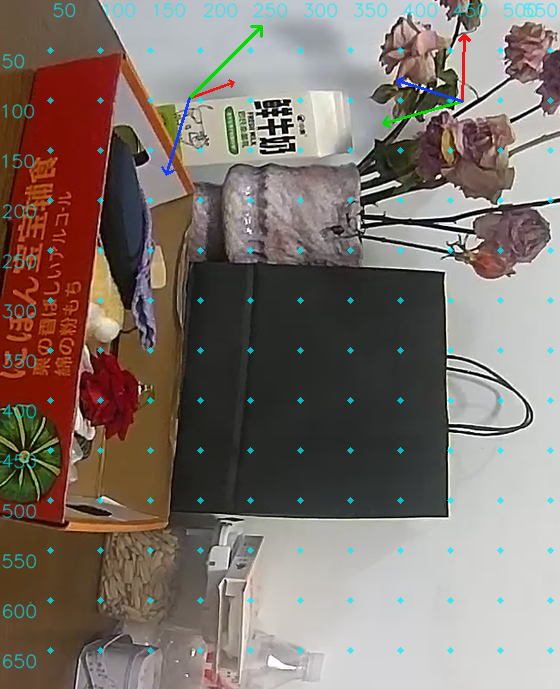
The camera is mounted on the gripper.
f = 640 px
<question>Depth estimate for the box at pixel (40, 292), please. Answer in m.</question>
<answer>0.374 m.</answer>
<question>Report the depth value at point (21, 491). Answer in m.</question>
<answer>0.344 m.</answer>
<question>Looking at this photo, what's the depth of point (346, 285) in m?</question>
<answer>0.655 m.</answer>
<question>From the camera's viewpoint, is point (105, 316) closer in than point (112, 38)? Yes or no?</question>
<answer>Yes.</answer>
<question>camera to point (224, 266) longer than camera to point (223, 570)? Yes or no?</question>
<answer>Yes.</answer>
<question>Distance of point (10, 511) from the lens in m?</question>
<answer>0.342 m.</answer>
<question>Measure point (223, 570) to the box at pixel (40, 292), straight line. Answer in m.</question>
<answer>0.320 m.</answer>
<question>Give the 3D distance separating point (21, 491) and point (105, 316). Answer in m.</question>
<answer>0.152 m.</answer>
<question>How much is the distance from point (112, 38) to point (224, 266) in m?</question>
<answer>0.268 m.</answer>
